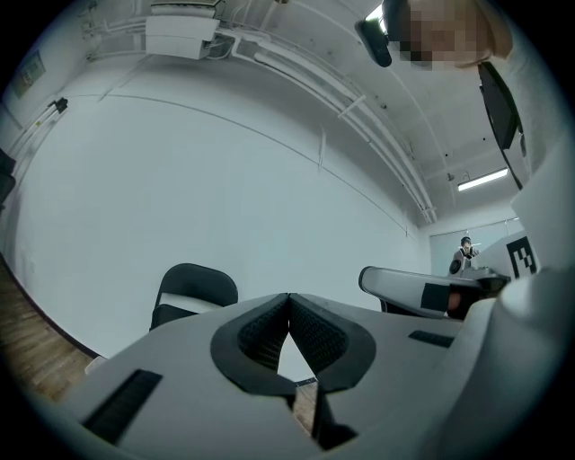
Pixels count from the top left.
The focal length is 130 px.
Q: Is point column 272, row 153 more remote from the camera than point column 387, row 209? Reply YES or NO.
A: NO.
Q: In this picture, how far from the camera is point column 399, row 243 (metres)? Digits only.
A: 1.895
Q: Estimate, in the real 3D scene, the distance from point column 399, row 243 to point column 213, row 163. Give it in metres. Digits only.
A: 2.691
Q: Tell me how far into the scene point column 213, row 163 sits, measured from the camera. Give it in metres. Digits only.
A: 0.789
Q: How far does point column 211, row 263 lie from the point of view of this shot (metres)? Digits only.
A: 0.708
